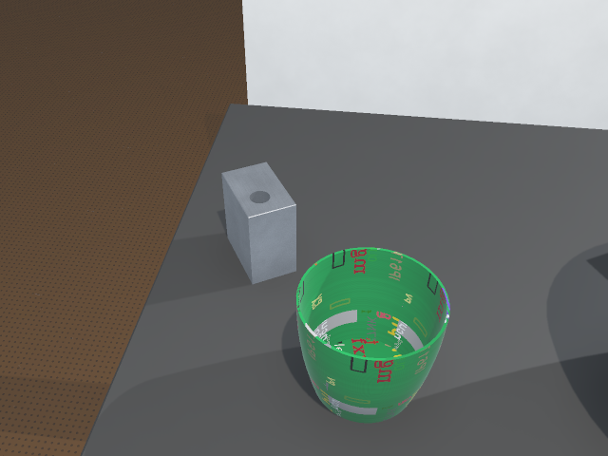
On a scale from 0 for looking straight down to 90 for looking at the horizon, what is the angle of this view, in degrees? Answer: 49
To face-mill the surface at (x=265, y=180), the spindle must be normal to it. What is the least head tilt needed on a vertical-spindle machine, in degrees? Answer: 0
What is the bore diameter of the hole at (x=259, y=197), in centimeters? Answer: 1.6
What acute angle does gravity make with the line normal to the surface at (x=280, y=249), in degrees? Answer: 90
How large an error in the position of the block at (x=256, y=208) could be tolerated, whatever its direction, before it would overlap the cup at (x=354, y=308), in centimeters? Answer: 6.9
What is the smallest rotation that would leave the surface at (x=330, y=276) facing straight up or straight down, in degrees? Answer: 86
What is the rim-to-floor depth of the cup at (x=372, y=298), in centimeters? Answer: 7.8
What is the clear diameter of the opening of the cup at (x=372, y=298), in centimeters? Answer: 8.9
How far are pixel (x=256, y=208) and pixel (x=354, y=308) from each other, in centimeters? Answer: 10.2
